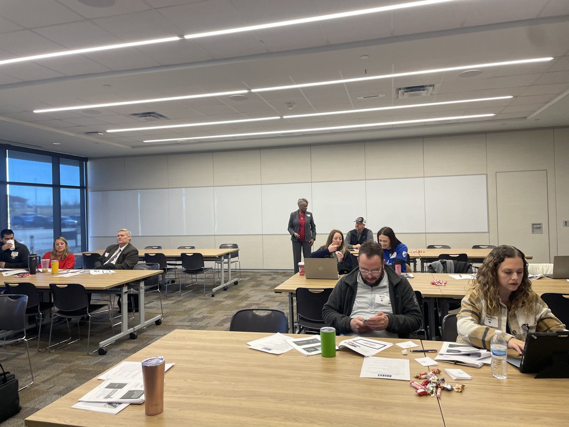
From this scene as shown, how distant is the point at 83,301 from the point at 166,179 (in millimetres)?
6989

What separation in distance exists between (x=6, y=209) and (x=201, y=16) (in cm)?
823

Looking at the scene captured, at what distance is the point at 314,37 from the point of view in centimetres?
412

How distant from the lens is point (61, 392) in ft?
10.9

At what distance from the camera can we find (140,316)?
16.5 ft

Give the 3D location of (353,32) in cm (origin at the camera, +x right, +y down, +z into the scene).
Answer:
(74, -194, 399)

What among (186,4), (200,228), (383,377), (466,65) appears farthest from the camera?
(200,228)

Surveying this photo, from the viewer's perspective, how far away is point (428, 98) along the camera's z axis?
247 inches

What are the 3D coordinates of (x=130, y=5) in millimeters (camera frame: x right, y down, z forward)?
(-1412, -1903, 3418)

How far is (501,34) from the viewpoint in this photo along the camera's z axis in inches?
156

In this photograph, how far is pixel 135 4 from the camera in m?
3.40

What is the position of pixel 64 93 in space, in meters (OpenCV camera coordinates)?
(-3.25, -1.76, 5.49)

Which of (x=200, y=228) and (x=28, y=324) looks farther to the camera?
(x=200, y=228)

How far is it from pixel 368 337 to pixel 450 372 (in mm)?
700

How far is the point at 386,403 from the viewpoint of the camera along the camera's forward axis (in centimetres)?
145

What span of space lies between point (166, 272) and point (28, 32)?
16.9 ft

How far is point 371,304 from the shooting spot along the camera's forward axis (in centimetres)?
269

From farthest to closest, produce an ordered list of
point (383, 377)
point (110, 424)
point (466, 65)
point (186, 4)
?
point (466, 65)
point (186, 4)
point (383, 377)
point (110, 424)

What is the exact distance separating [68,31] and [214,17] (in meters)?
1.53

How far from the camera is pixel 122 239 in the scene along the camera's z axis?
594 centimetres

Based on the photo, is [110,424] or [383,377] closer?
[110,424]

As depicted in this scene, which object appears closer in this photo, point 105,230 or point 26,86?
point 26,86

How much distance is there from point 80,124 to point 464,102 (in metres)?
7.30
